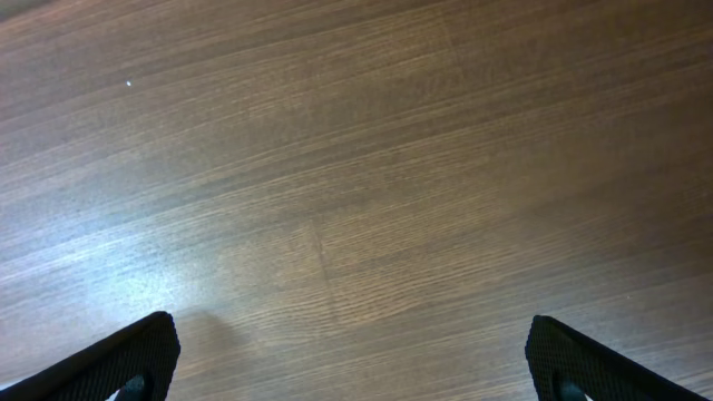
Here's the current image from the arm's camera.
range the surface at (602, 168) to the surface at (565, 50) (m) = 0.11
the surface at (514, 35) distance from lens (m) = 0.32
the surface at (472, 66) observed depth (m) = 0.33
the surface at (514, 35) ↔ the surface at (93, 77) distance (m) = 0.40
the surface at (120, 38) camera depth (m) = 0.35
